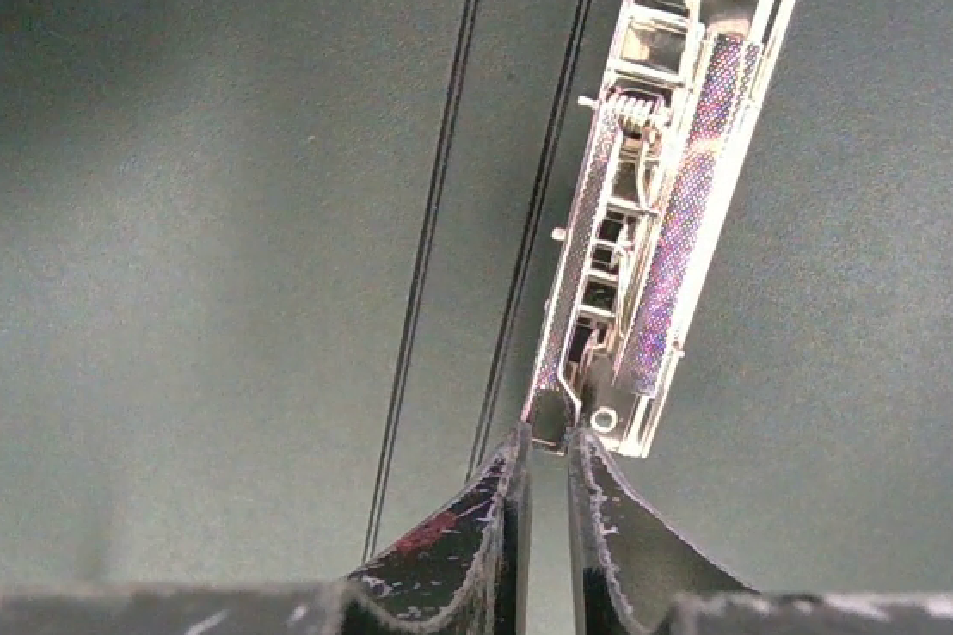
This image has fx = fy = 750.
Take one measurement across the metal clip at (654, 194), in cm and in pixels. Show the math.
Real span ≈ 2.9 cm
Opposite edges: (579, 170), (724, 216)
Span in pixels = √((724 − 579)² + (216 − 170)²) = 152 px
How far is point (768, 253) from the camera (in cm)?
14.6
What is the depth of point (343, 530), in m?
0.175
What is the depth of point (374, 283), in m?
0.154
